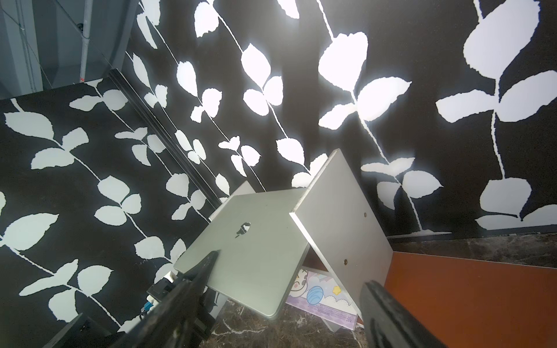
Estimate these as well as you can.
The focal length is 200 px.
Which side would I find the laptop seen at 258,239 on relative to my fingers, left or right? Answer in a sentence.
The laptop seen at 258,239 lies to the gripper's left.
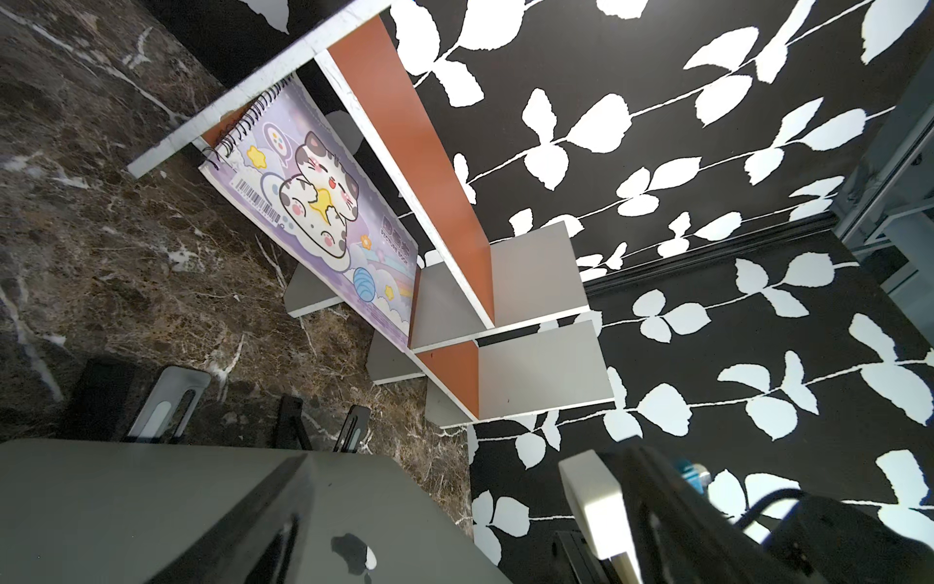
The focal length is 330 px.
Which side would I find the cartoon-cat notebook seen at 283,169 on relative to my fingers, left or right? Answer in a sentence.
The cartoon-cat notebook seen at 283,169 lies to the gripper's left.
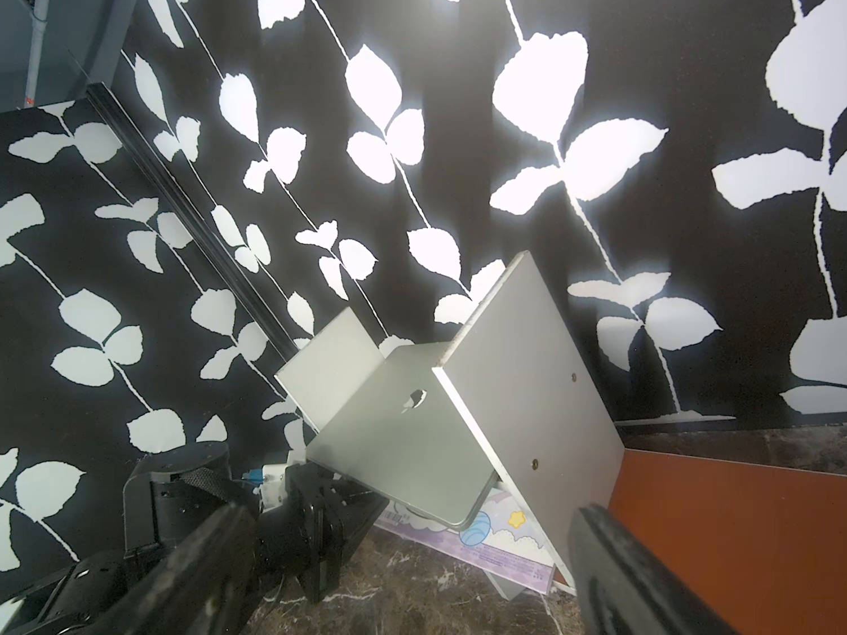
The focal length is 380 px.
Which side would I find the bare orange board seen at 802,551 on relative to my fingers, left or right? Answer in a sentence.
The bare orange board seen at 802,551 lies to the gripper's right.
